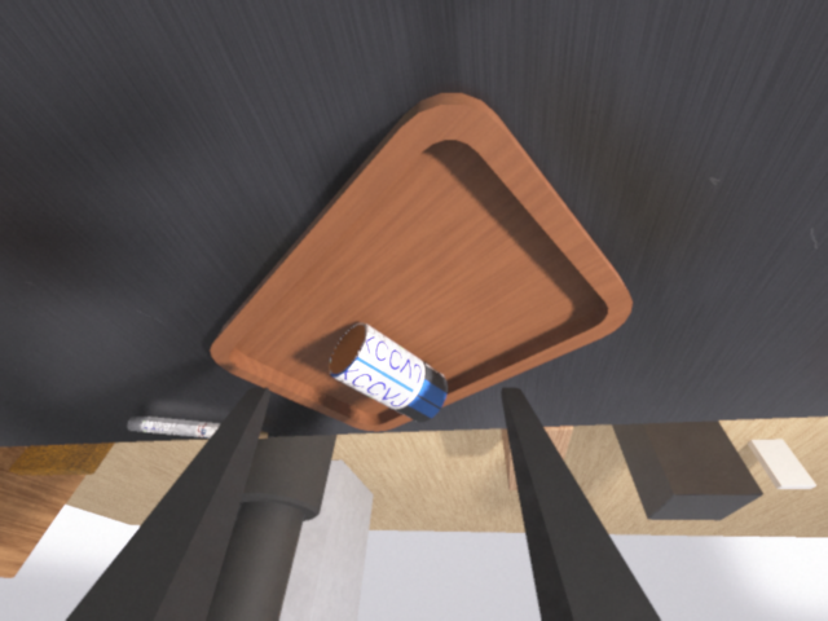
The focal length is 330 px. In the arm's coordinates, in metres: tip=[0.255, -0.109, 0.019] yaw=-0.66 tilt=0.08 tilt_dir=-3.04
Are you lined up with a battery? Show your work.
Battery: pixel (388, 373)
Where the gripper would land: (389, 364)
Gap right in the picture ≈ 0.000 m
Gap up in the picture ≈ -0.001 m
Picture right, in the arm's axes = (cos(yaw), sin(yaw)) = (cos(-0.66), sin(-0.66)) = (0.790, -0.613)
Picture up, in the arm's axes = (-sin(yaw), cos(yaw)) = (0.613, 0.790)
Move = gap right · picture right + gap up · picture up = 0.000 · (0.790, -0.613) + (-0.001) · (0.613, 0.790) = (-0.001, -0.001) m
New position = tip + move = (0.255, -0.109) + (-0.001, -0.001) = (0.254, -0.110) m
Length of the move = √((-0.001)² + (-0.001)²) = 0.001 m
Lined up (within 0.02 m)? 0.001 < 0.02, so yes
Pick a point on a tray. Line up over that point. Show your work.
Tray: pixel (428, 269)
Where the gripper would land: (389, 364)
Gap right in the picture ≈ 0.014 m
Gap up in the picture ≈ 0.035 m
Picture right, in the arm's axes = (cos(yaw), sin(yaw)) = (cos(-0.66), sin(-0.66)) = (0.790, -0.613)
Picture up, in the arm's axes = (-sin(yaw), cos(yaw)) = (0.613, 0.790)
Move = gap right · picture right + gap up · picture up = 0.014 · (0.790, -0.613) + 0.035 · (0.613, 0.790) = (0.033, 0.019) m
New position = tip + move = (0.255, -0.109) + (0.033, 0.019) = (0.288, -0.090) m
Length of the move = √(0.033² + 0.019²) = 0.038 m
Lined up before the move (within 0.02 m)? 0.038 ≥ 0.02, so no
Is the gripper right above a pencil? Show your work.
Pencil: pixel (176, 427)
Where the gripper would land: (389, 364)
Gap right in the picture ≈ -0.154 m
Gap up in the picture ≈ -0.107 m
Picture right, in the arm's axes = (cos(yaw), sin(yaw)) = (cos(-0.66), sin(-0.66)) = (0.790, -0.613)
Picture up, in the arm's axes = (-sin(yaw), cos(yaw)) = (0.613, 0.790)
Move = gap right · picture right + gap up · picture up = -0.154 · (0.790, -0.613) + (-0.107) · (0.613, 0.790) = (-0.187, 0.010) m
New position = tip + move = (0.255, -0.109) + (-0.187, 0.010) = (0.068, -0.099) m
Length of the move = √((-0.187)² + 0.010²) = 0.187 m
Lined up (within 0.02 m)? 0.187 ≥ 0.02, so no
